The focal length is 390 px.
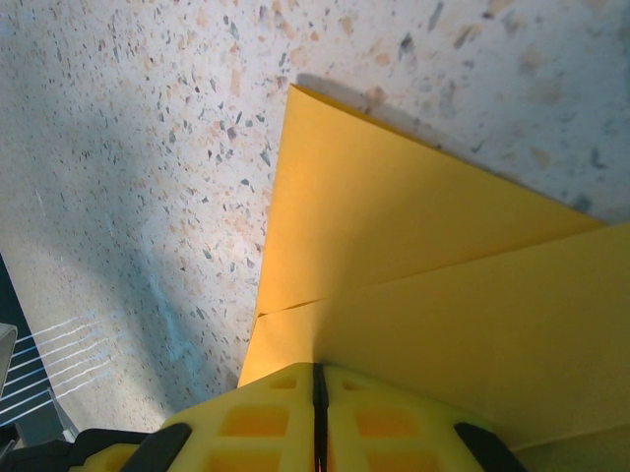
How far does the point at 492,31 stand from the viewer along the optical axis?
0.157ft

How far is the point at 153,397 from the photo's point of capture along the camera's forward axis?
204mm

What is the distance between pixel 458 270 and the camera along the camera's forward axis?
0.204 ft

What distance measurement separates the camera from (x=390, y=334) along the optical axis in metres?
0.076

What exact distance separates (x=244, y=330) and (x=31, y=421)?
644 mm

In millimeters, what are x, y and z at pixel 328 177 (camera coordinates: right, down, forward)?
(2, -12, 73)

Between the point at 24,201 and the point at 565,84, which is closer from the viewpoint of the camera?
the point at 565,84

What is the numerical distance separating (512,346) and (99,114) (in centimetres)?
15.0

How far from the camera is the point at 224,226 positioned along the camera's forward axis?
104 millimetres

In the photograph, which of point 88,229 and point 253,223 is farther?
point 88,229

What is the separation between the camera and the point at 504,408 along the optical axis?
0.064 m

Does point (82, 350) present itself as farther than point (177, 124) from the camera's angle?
Yes

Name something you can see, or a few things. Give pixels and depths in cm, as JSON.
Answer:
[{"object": "table", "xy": [147, 147], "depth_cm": 12.2}]

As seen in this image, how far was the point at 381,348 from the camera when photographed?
0.078 meters

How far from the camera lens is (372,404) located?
70 millimetres

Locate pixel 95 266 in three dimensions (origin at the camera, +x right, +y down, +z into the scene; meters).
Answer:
(-0.118, 0.014, 0.204)

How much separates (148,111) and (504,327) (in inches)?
4.33
